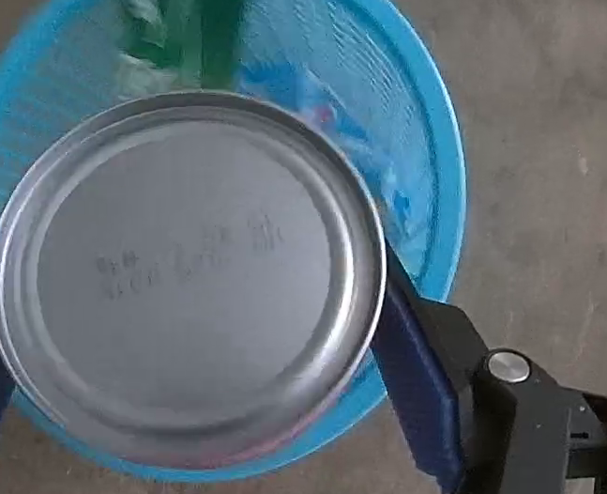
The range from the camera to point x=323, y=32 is 23.9 cm.
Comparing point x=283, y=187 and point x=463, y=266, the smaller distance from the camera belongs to point x=283, y=187.
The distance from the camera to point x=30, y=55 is 25.3 cm.
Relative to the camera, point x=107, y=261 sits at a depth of 8.7 cm.
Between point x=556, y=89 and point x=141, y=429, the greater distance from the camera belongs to point x=556, y=89.
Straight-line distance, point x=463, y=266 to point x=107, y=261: 34.1 cm.
